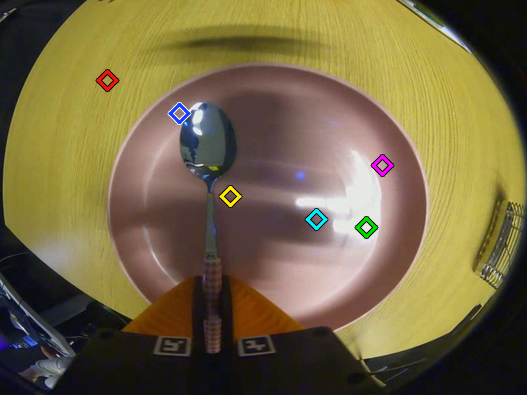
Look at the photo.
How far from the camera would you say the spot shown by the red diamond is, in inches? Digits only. 5.7
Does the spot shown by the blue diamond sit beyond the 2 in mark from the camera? Yes
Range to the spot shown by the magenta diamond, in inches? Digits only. 5.2
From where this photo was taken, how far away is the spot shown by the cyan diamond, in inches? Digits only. 5.7
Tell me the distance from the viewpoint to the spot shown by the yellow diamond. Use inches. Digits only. 5.8
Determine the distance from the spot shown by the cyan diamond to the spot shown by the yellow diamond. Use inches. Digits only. 2.5
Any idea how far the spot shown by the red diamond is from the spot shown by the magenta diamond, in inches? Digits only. 10.2
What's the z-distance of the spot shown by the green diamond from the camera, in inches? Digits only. 5.6
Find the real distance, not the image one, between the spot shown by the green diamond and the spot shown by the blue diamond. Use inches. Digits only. 6.2
